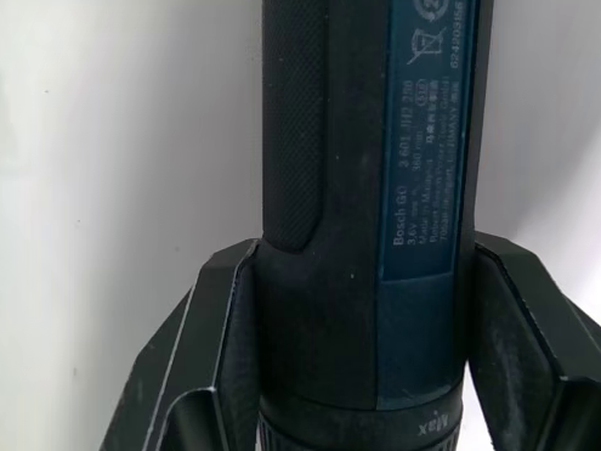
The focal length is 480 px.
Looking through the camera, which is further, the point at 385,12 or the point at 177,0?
the point at 177,0

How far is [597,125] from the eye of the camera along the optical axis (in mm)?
90

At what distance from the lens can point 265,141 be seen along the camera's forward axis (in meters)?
0.076

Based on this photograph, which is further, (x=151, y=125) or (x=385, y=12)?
(x=151, y=125)

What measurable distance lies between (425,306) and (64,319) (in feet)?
0.302

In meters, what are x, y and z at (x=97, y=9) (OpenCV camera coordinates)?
(-0.041, -0.044, 0.096)

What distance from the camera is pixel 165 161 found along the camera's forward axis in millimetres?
103

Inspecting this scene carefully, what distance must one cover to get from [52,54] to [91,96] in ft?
0.038

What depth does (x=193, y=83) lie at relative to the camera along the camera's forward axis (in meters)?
0.097

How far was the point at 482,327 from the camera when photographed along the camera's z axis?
0.257 feet

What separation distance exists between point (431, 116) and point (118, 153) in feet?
0.230

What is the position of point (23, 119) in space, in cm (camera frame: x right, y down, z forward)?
(-6.1, -2.3, 10.6)

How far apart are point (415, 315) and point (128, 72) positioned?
0.075 meters

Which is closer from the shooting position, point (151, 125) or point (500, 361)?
point (500, 361)

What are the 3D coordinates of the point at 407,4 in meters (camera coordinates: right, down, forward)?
(0.014, -0.029, 0.060)

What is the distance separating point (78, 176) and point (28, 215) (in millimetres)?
17

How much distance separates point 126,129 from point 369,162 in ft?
0.200

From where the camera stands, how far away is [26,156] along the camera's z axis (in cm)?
10.9

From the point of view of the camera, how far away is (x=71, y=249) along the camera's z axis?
11.4cm

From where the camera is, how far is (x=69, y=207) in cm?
11.1

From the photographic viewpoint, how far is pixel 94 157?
0.347ft
